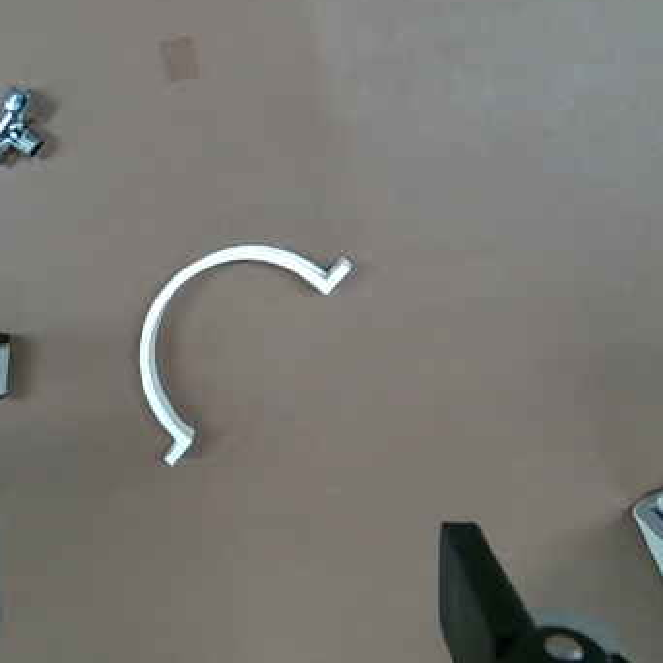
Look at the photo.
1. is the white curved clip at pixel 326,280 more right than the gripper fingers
yes
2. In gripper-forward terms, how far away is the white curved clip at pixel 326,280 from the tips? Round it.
38 cm
